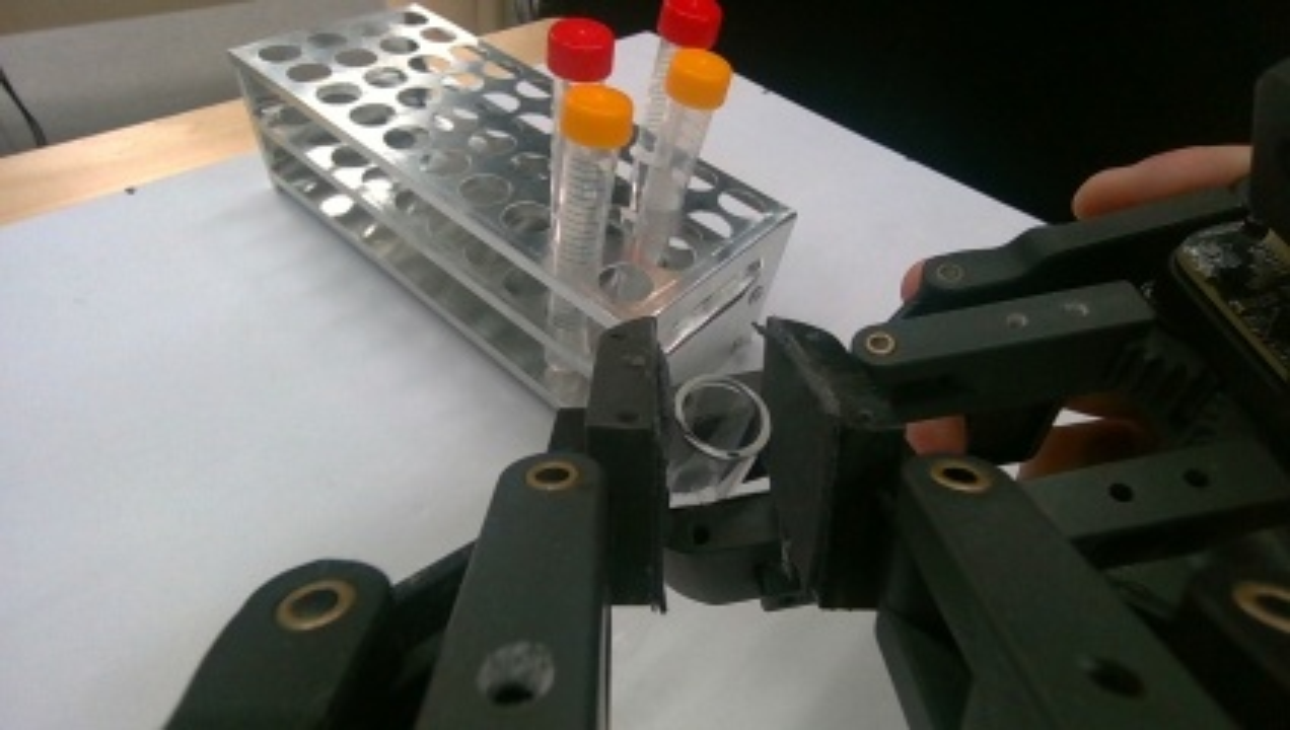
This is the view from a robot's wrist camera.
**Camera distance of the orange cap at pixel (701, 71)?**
Close to 0.209 m.

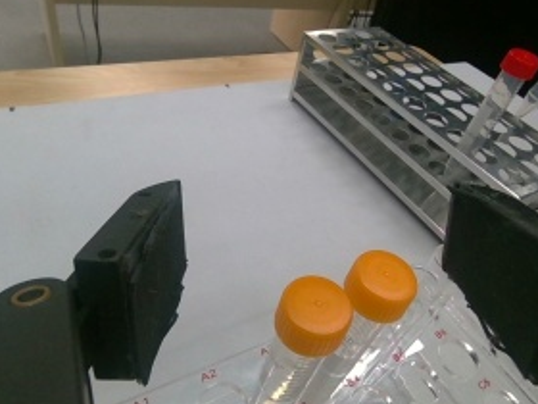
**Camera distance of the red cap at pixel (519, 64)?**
Close to 0.264 m.

